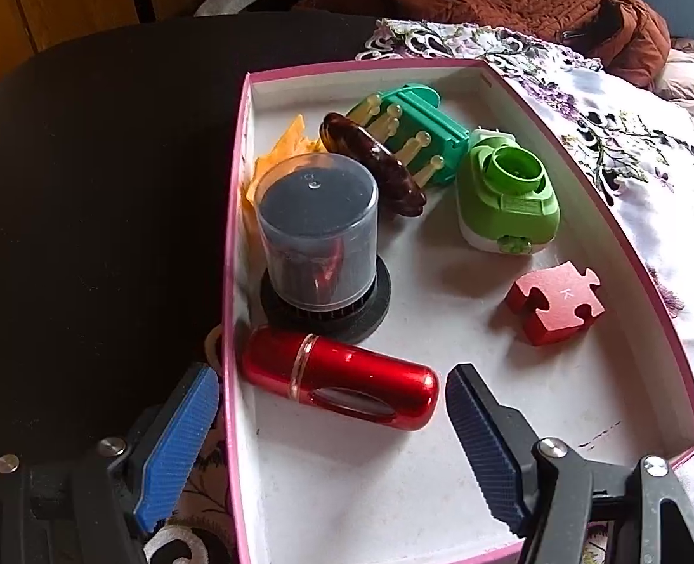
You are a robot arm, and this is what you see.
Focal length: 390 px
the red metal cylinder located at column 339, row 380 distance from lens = 13.2 centimeters
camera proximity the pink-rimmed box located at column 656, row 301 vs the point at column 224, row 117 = the pink-rimmed box located at column 656, row 301
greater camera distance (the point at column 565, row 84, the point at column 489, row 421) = the point at column 565, row 84
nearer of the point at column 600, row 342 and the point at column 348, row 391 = the point at column 348, row 391
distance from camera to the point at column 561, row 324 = 15.1 centimeters
